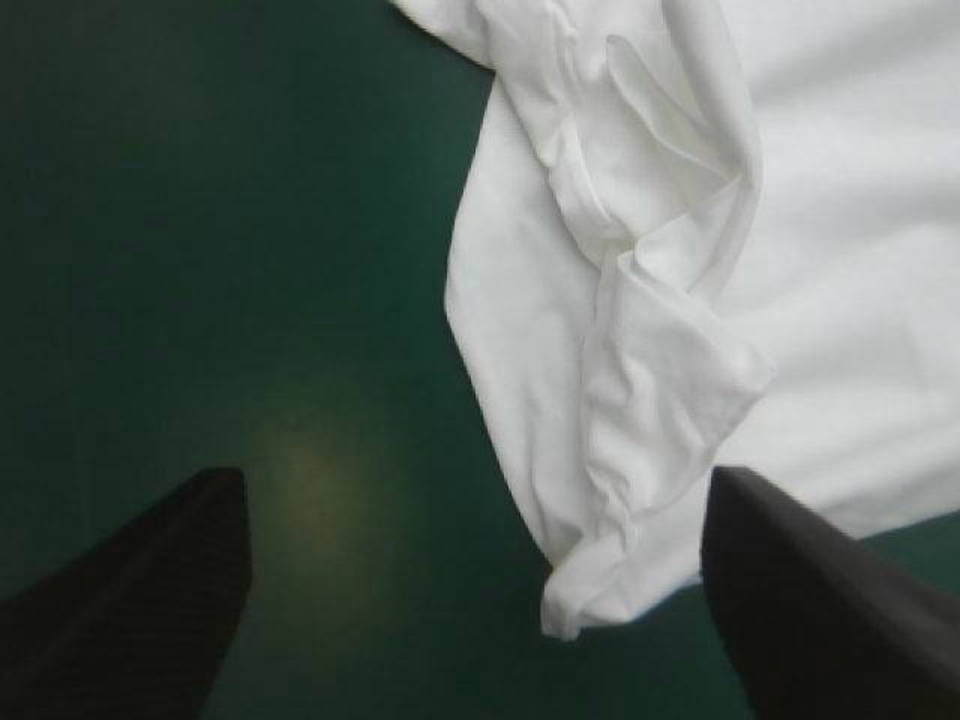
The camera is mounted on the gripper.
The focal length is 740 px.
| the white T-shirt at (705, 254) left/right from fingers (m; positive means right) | 0.086 |
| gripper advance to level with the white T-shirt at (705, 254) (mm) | 165 |
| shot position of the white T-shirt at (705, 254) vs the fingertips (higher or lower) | higher |
